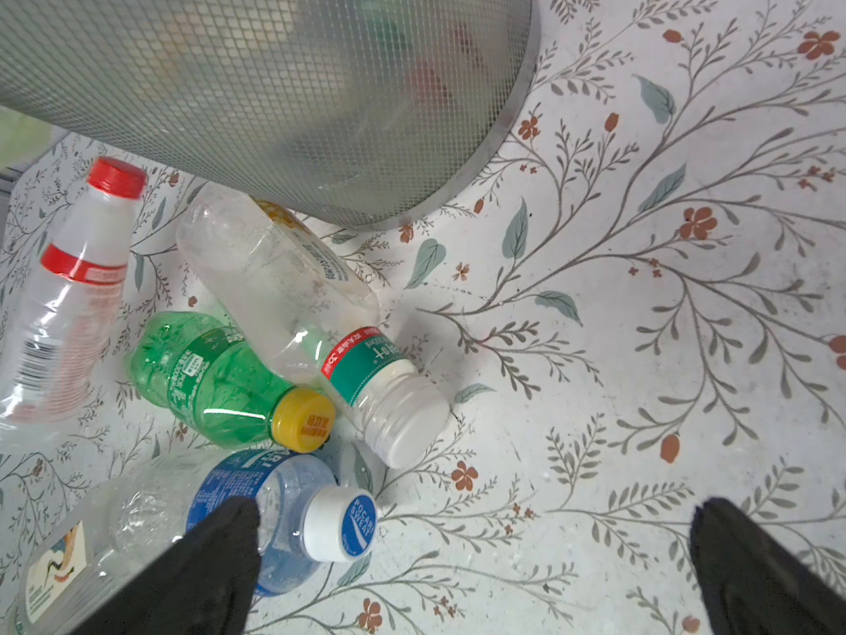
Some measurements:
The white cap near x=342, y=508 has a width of 1.4 in.
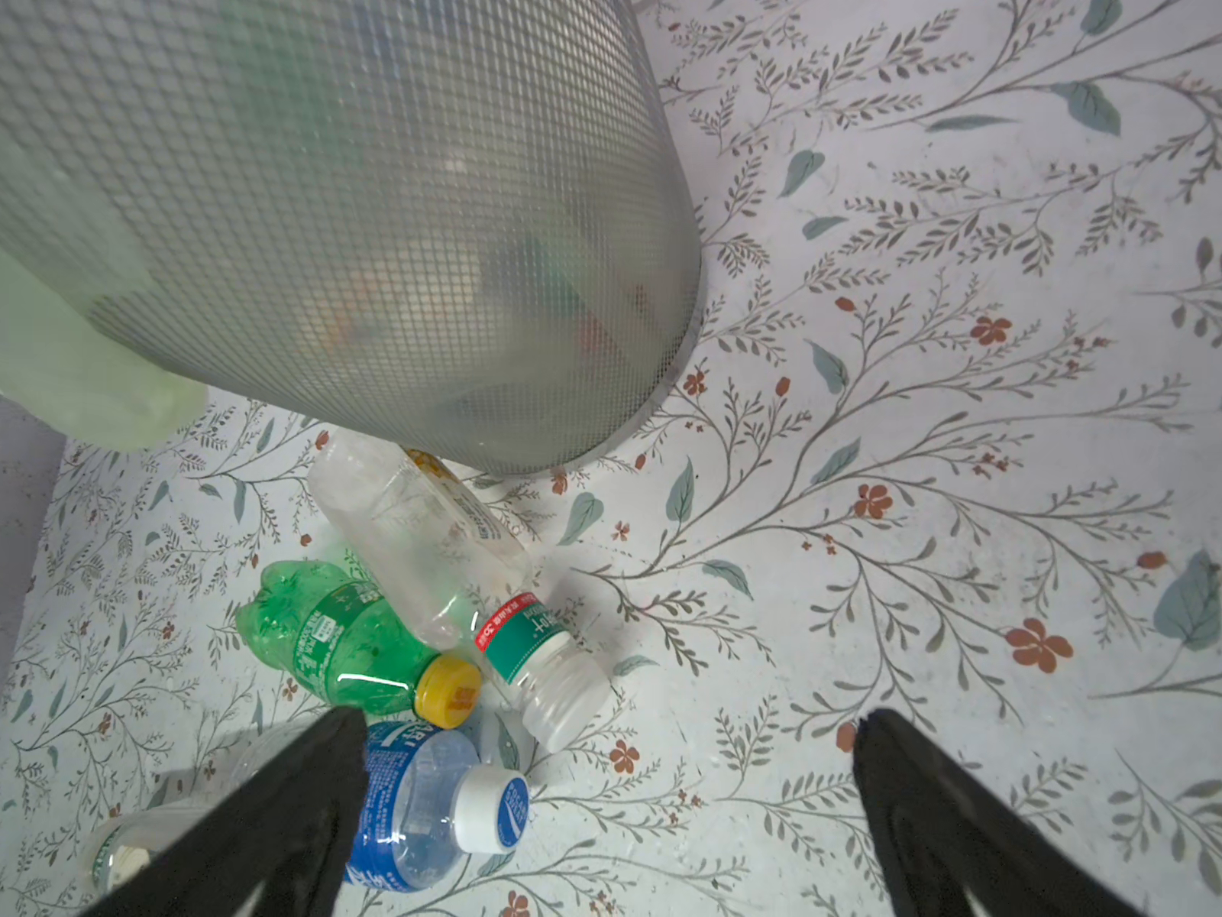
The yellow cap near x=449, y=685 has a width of 1.2 in.
